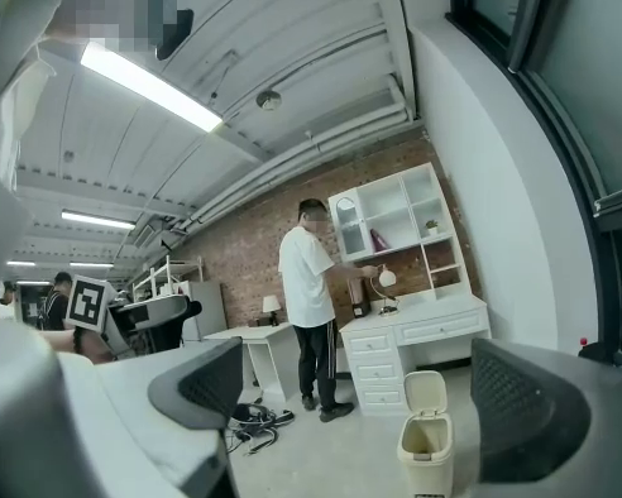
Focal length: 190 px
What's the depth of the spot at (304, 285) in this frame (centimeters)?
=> 136.2 cm.
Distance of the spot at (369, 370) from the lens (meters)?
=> 1.191 m.
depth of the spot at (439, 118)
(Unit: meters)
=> 1.139 m.
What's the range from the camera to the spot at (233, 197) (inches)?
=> 104.4 in.
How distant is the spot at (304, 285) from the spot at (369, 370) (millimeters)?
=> 788 mm.
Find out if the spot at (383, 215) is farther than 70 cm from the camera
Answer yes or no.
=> Yes.
